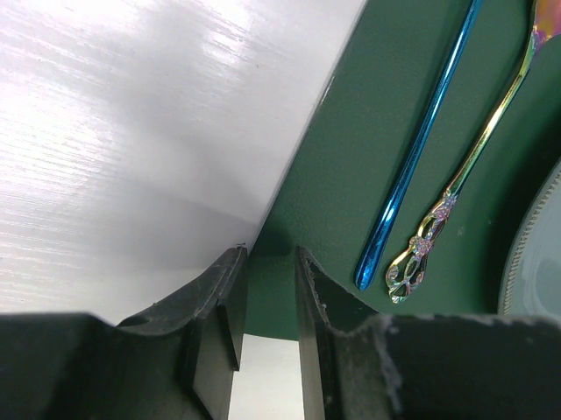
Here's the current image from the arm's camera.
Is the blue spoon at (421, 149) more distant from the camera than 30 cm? No
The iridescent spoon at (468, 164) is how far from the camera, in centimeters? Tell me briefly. Approximately 17 cm.
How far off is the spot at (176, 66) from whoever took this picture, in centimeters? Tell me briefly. It's 11 cm away.
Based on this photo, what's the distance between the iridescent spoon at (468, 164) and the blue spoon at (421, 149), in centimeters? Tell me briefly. Estimated: 3 cm.
